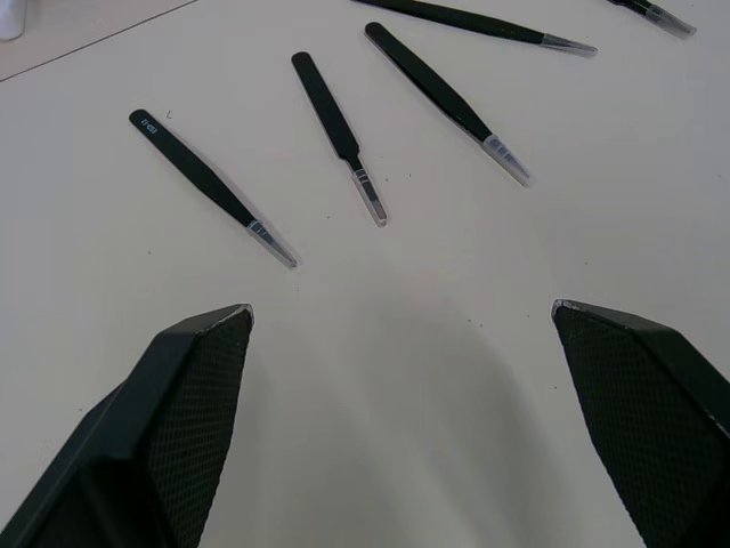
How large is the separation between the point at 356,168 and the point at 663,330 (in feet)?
0.409

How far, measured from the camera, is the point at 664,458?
2.58 inches

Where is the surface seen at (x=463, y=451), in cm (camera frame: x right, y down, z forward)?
(2.7, 4.9, 12.2)

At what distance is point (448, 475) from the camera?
12.0cm

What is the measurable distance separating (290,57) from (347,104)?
46 mm

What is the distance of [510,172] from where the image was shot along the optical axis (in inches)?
6.54

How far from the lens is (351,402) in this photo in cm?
13.1

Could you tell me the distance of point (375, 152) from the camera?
179mm

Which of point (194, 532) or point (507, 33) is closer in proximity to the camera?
point (194, 532)

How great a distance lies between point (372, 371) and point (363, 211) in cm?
6.0

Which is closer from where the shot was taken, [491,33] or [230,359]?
[230,359]

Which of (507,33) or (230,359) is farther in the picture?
(507,33)

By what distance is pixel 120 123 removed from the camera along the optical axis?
20.5 centimetres

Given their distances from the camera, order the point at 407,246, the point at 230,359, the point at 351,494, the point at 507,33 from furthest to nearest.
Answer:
the point at 507,33 → the point at 407,246 → the point at 351,494 → the point at 230,359

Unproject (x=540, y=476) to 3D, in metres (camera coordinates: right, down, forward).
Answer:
(0.045, 0.053, 0.115)

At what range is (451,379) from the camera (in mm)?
132

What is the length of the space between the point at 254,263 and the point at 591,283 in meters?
0.111

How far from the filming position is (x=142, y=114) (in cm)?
20.3

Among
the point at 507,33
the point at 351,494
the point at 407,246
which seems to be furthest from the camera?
the point at 507,33

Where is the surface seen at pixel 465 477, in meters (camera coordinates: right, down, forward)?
(0.027, 0.055, 0.119)

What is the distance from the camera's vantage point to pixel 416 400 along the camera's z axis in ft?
0.427

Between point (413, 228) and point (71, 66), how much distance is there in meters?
0.208

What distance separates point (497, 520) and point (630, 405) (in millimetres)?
57
